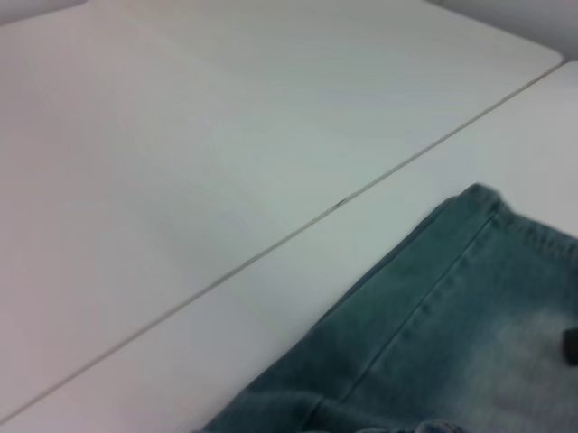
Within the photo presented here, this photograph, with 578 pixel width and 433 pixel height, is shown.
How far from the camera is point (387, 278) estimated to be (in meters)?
0.441

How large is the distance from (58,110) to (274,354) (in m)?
0.405

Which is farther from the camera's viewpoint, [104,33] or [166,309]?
[104,33]

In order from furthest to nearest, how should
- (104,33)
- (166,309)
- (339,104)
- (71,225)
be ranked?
(104,33) > (339,104) > (71,225) > (166,309)

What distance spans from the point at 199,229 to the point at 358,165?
0.183m

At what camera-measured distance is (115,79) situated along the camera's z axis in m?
0.685

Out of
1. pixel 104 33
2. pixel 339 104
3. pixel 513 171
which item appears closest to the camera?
pixel 513 171

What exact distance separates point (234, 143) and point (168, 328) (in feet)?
0.805

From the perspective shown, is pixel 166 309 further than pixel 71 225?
No

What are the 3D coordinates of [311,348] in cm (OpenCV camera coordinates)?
(2.0, 9.2, 39.0)

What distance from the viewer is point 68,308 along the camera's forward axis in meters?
0.417

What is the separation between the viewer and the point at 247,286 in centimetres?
43.9

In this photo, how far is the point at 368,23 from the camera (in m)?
0.838

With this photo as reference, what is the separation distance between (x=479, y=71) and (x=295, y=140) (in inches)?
11.71

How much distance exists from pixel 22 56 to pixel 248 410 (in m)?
0.593

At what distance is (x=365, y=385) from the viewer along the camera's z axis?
36.9 centimetres

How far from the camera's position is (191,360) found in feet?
1.269

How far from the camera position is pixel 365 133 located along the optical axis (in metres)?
0.612

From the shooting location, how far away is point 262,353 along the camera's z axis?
0.393m

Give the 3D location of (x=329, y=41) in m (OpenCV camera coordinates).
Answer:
(0.066, -0.253, 0.787)

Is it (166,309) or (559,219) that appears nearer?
(166,309)

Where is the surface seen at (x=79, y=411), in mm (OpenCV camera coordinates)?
(-131, 124, 356)

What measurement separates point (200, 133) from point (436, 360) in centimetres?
35.0
